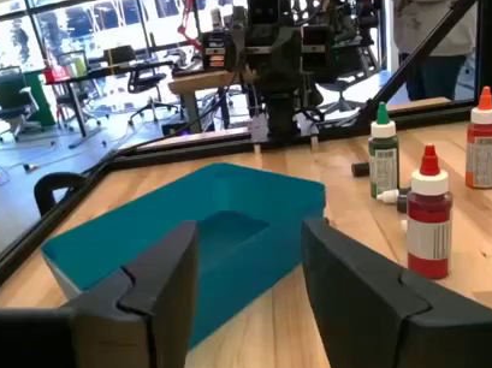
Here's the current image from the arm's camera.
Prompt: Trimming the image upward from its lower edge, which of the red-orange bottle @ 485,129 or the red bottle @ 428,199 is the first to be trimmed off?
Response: the red bottle

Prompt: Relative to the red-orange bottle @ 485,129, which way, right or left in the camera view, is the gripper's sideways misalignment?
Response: left

